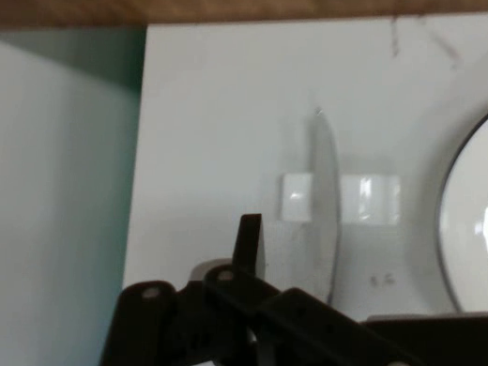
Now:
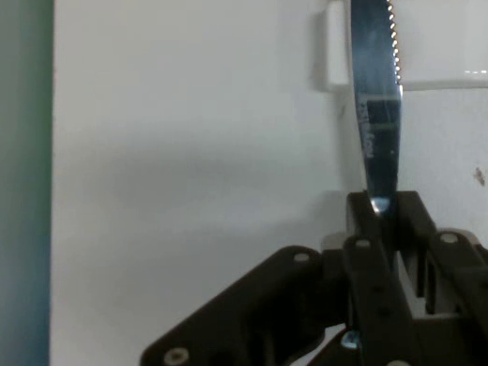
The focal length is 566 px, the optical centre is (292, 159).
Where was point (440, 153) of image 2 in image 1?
[351, 264]
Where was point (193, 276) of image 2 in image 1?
hidden
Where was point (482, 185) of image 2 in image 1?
[376, 286]
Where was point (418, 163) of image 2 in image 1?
[338, 270]
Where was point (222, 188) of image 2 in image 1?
hidden
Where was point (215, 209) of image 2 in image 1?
hidden
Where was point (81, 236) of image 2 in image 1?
hidden
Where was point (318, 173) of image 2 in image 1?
[281, 272]
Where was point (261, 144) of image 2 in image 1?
hidden
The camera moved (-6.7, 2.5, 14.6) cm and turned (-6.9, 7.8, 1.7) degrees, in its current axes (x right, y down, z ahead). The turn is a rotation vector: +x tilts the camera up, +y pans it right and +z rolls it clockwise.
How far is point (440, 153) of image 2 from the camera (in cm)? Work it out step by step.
In image 1: (351, 264)
Lens distortion: small
Corrected for the turn = (351, 264) rotated by (6.9, -7.8, -1.7) degrees = (275, 194)
Shift in x = 275 - 440 = -165 px
Pixels from centre = 275 - 292 = -17 px
Depth = (focal length * move right - pixels from centre * move ahead) / shift = (566 * (-6.7) - (-17) * 14.6) / (-165) = (-3792.2 - (-248.2)) / (-165) = -3544 / (-165) = 21.5 cm
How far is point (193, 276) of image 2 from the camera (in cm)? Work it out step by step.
In image 1: hidden, so can't triangulate
Depth ≈ 23.6 cm
